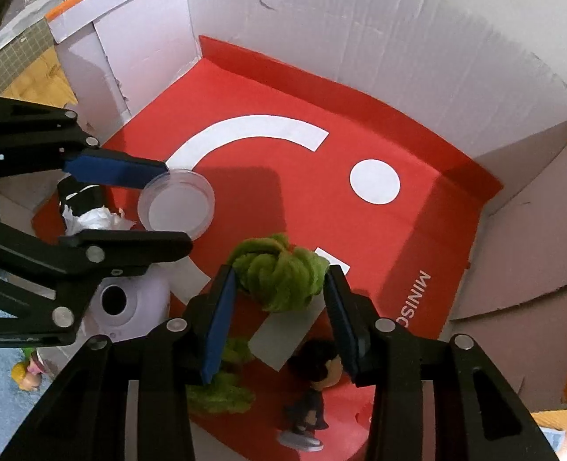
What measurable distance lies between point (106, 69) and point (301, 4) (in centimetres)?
13.9

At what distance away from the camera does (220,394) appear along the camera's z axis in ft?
0.29

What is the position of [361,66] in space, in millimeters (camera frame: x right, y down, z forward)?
(48, -96, 136)

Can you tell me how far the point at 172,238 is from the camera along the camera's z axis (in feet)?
0.37

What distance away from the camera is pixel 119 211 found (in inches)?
5.55

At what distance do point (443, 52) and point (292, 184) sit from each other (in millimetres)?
116

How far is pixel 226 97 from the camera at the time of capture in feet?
0.60

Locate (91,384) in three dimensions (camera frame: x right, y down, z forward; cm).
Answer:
(-4.8, 4.1, 4.9)

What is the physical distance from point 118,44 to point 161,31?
0.131 feet

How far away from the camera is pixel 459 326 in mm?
121

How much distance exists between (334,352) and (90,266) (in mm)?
99

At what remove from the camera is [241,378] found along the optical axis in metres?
0.12

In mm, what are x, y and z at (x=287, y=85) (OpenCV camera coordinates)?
(3, -104, 177)

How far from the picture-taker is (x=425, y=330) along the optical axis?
4.92 inches

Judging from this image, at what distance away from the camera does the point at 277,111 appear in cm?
17.8

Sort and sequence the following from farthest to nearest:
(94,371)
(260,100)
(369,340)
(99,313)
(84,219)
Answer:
1. (260,100)
2. (84,219)
3. (99,313)
4. (369,340)
5. (94,371)

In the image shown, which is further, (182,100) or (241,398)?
(182,100)

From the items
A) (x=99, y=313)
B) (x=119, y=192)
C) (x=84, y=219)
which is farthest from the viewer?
(x=119, y=192)

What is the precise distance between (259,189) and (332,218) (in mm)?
45

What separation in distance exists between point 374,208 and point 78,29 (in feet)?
0.70

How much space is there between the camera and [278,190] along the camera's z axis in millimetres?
157

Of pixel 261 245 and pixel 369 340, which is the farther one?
pixel 261 245

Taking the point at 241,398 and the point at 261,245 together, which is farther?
the point at 261,245
